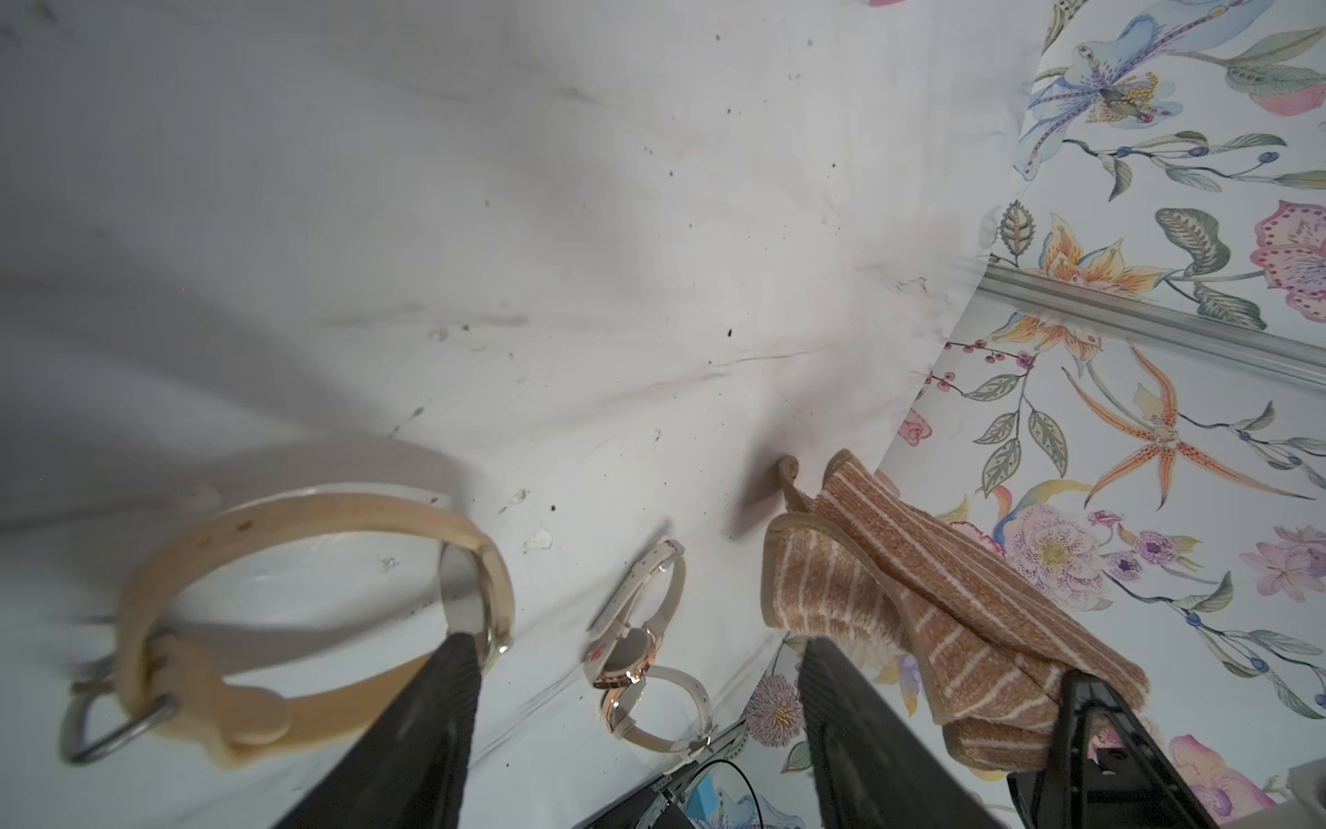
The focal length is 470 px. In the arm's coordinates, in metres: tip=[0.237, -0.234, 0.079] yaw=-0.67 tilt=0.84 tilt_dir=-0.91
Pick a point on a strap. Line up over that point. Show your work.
Strap: pixel (246, 723)
Spot straight below the gripper: (481, 489)
Gap right in the picture ≈ -0.061 m
Gap up in the picture ≈ -0.004 m
Picture right, in the arm's axes = (cos(yaw), sin(yaw)) = (cos(-0.67), sin(-0.67)) = (0.784, -0.621)
Picture up, in the arm's axes = (-sin(yaw), cos(yaw)) = (0.621, 0.784)
Move = gap right × picture right + gap up × picture up = -0.061 × (0.784, -0.621) + (-0.004) × (0.621, 0.784) = (-0.050, 0.035) m
New position = tip + move = (0.237, -0.234) + (-0.050, 0.035) = (0.187, -0.199) m
Distance to move = √((-0.050)² + 0.035²) = 0.061 m
Already lined up (within 0.02 m)? 0.061 ≥ 0.02, so no
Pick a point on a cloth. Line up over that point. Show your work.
Cloth: pixel (872, 574)
Spot straight below the gripper: (481, 489)
Gap right in the picture ≈ 0.144 m
Gap up in the picture ≈ -0.111 m
Picture right, in the arm's axes = (cos(yaw), sin(yaw)) = (cos(-0.67), sin(-0.67)) = (0.784, -0.621)
Picture up, in the arm's axes = (-sin(yaw), cos(yaw)) = (0.621, 0.784)
Move = gap right × picture right + gap up × picture up = 0.144 × (0.784, -0.621) + (-0.111) × (0.621, 0.784) = (0.044, -0.176) m
New position = tip + move = (0.237, -0.234) + (0.044, -0.176) = (0.281, -0.410) m
Distance to move = √(0.044² + (-0.176)²) = 0.181 m
Already lined up (within 0.02 m)? 0.181 ≥ 0.02, so no
